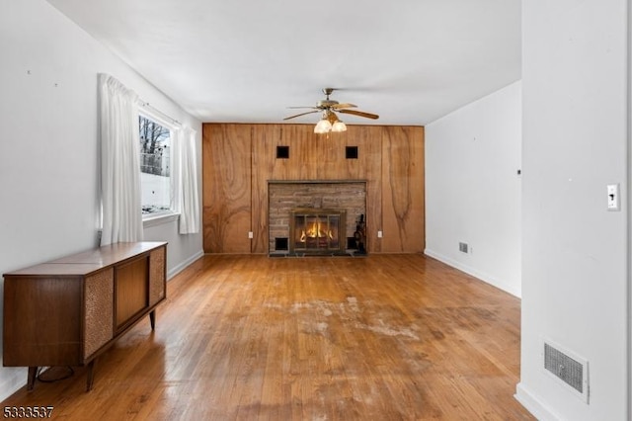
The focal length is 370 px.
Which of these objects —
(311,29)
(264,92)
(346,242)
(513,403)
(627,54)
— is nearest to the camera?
(627,54)

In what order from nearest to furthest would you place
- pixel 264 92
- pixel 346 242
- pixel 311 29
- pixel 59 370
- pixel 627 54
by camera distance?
pixel 627 54, pixel 59 370, pixel 311 29, pixel 264 92, pixel 346 242

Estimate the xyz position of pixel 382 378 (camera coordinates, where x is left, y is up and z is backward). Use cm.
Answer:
(-43, -108, -238)

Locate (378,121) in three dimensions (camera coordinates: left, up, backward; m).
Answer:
(-1.16, 1.66, -6.84)

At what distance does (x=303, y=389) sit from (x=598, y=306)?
1591mm

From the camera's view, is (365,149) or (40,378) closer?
(40,378)

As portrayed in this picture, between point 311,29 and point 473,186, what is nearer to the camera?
point 311,29

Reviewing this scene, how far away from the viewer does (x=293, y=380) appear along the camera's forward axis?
2.34 meters

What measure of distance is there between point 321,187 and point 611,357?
233 inches

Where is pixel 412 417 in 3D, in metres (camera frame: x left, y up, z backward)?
(-0.51, -1.10, -1.96)

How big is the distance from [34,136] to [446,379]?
312cm

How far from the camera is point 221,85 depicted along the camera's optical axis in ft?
15.1

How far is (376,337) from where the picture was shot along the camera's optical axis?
3041 mm

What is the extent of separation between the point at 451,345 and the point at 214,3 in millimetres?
3112

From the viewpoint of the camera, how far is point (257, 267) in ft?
19.6

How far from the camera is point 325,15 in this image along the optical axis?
9.25 feet

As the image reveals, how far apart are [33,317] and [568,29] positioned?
3195 millimetres

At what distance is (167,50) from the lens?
350 cm

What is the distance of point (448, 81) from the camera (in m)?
4.45

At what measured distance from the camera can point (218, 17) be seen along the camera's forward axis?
283 cm

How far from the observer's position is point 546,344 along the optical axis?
1.92m

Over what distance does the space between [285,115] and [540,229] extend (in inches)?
195

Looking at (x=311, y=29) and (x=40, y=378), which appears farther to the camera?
(x=311, y=29)
